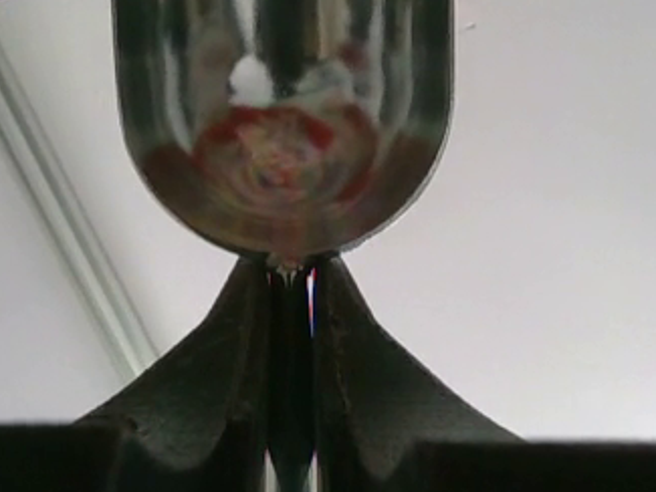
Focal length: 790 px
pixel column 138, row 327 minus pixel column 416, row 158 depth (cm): 64.6
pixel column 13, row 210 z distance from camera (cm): 69.3
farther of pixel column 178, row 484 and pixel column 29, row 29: pixel column 29, row 29
